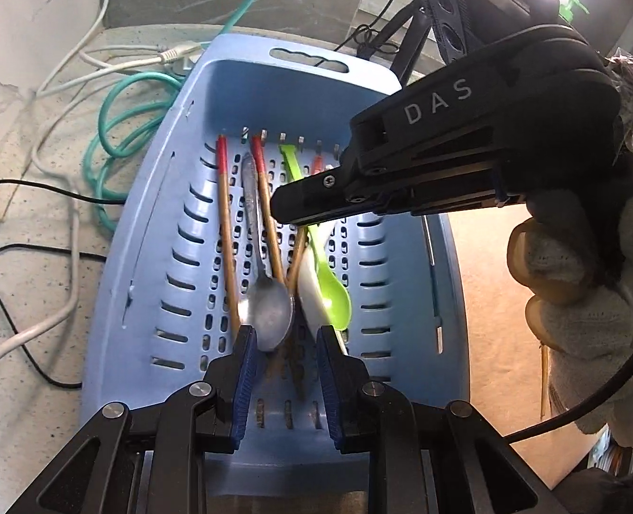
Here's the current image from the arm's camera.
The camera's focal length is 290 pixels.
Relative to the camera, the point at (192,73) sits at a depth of 0.170 m.
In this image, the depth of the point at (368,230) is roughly 0.240 m.
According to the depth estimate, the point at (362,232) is 0.239 m from the camera.
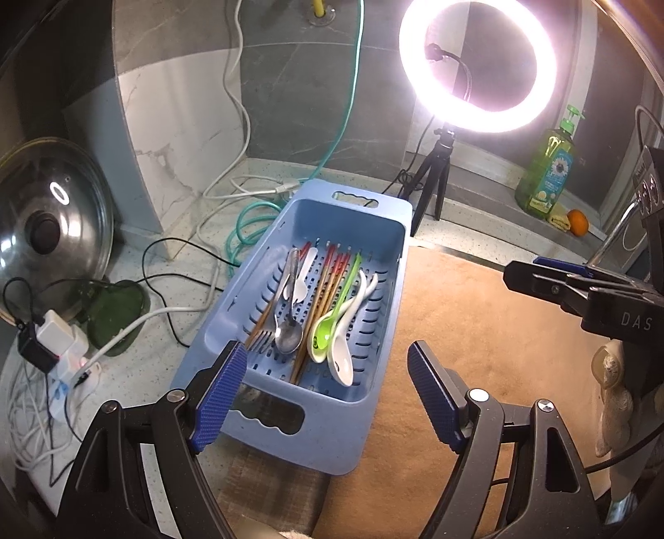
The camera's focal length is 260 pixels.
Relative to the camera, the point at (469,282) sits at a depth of 0.361 m.
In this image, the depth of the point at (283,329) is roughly 0.323 m.
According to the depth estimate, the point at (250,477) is 0.198 m from the camera.
